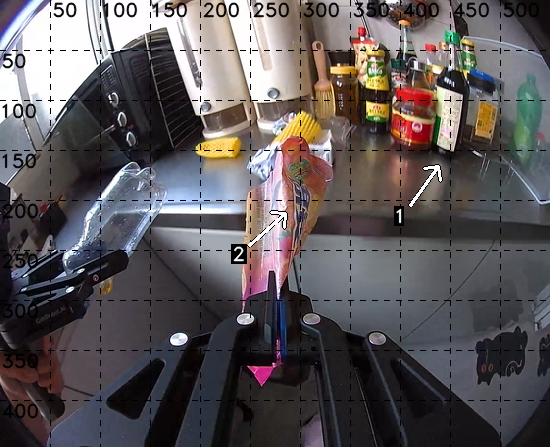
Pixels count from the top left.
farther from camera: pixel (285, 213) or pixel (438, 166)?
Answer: Pixel (438, 166)
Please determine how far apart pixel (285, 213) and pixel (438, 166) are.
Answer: 32.3 centimeters
